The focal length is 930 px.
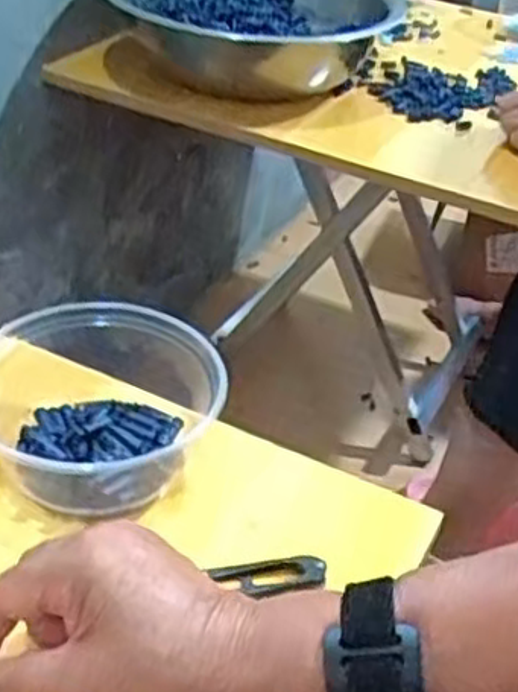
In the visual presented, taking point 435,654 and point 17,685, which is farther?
point 17,685

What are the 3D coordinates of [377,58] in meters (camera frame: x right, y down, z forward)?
(0.137, -0.332, 1.060)

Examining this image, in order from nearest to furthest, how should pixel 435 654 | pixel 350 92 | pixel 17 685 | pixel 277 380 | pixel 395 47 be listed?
pixel 435 654 → pixel 17 685 → pixel 350 92 → pixel 395 47 → pixel 277 380

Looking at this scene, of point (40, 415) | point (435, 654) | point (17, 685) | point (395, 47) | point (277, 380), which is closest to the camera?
point (435, 654)

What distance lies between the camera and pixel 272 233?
162.3cm

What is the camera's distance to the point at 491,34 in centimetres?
118.8

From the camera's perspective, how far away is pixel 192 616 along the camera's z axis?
0.369 m

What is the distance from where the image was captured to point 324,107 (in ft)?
3.161

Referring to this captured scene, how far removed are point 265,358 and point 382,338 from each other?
0.305m

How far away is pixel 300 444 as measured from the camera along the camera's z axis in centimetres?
128.7

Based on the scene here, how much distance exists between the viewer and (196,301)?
1.546 metres

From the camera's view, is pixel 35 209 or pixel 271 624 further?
pixel 35 209

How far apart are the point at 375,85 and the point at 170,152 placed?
438 mm

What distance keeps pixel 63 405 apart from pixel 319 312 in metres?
1.000

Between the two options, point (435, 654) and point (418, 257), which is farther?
point (418, 257)

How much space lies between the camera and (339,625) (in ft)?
1.164

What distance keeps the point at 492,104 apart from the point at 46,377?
64.5 cm

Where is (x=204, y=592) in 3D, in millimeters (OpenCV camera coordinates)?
(-22, 100, 381)

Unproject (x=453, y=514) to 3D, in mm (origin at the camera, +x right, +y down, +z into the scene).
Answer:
(216, 187, 1032)

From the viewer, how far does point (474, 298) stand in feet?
5.046

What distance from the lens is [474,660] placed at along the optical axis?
33.7 centimetres

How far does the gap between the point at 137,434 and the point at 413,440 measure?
80.1cm

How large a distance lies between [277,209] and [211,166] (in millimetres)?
213
